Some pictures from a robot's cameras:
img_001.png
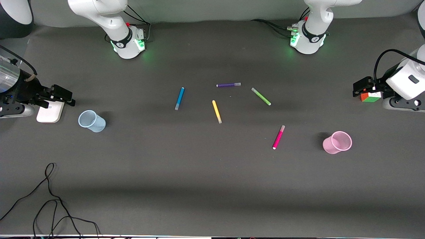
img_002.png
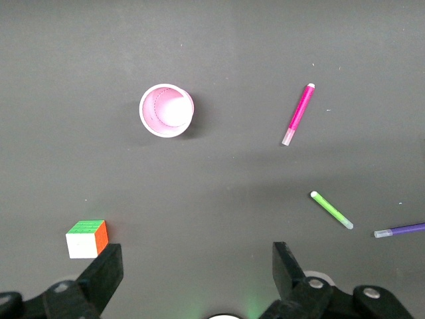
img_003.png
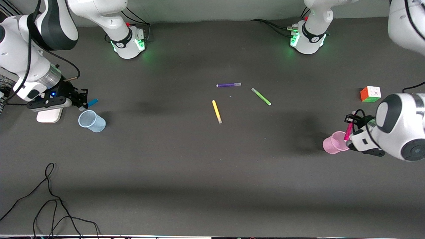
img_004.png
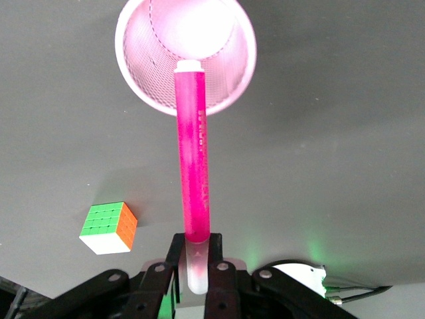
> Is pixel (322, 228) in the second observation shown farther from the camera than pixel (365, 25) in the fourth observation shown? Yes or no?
Yes
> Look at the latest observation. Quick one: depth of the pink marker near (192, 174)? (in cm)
13.7 cm
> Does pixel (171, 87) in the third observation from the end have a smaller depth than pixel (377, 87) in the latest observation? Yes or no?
No
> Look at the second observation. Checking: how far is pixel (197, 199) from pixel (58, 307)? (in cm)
49.5 cm
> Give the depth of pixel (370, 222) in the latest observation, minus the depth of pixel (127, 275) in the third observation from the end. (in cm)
-15.3 cm
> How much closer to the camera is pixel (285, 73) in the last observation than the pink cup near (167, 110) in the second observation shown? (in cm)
25.3 cm
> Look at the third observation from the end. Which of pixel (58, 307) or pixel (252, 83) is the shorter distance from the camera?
Pixel (58, 307)
